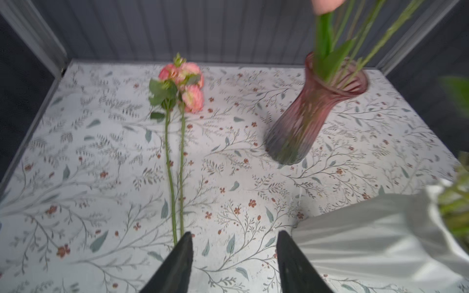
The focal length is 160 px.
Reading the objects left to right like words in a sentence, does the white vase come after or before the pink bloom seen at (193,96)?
after
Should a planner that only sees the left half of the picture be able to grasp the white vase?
no
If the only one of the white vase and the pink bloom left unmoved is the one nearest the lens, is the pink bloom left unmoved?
no
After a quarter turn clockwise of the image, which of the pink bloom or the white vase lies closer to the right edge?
the pink bloom
